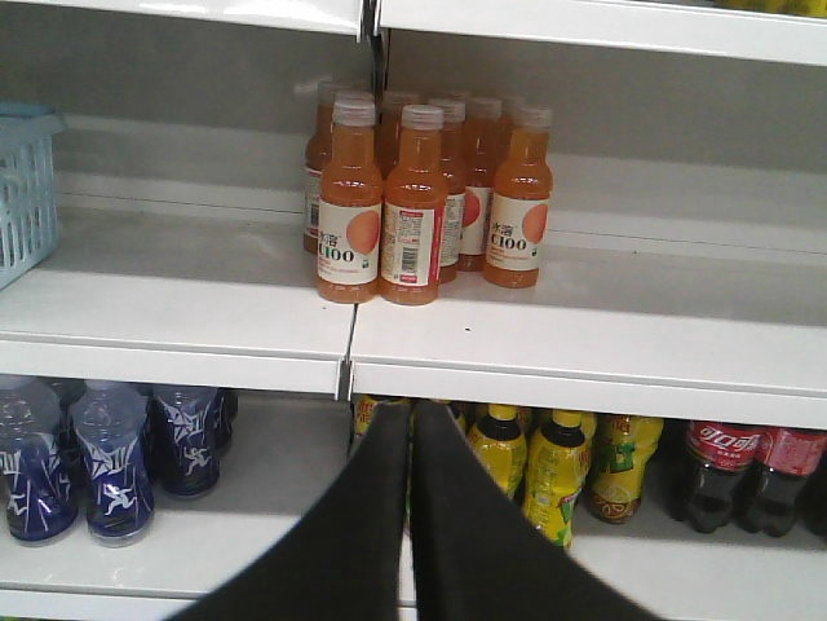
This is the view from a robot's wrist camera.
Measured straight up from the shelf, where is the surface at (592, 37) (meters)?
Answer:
The surface at (592, 37) is 0.277 m above the shelf.
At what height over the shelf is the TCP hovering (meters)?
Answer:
To bring its tips level with the shelf, the hand must descend 0.221 m.
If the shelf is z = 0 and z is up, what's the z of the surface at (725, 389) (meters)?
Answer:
Measured up from the shelf, the surface at (725, 389) is at 0.000 m.
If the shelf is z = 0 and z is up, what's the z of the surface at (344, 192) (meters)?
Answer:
Relative to the shelf, the height of the surface at (344, 192) is 0.116 m.
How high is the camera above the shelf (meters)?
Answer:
The lens's height over the shelf is 0.300 m.
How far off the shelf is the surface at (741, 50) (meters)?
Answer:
Relative to the shelf, the height of the surface at (741, 50) is 0.277 m.
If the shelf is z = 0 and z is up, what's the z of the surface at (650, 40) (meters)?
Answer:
Measured up from the shelf, the surface at (650, 40) is at 0.278 m.
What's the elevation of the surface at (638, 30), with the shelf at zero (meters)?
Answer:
The surface at (638, 30) is 0.283 m above the shelf.
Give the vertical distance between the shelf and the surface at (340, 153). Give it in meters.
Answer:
Relative to the shelf, the height of the surface at (340, 153) is 0.149 m.
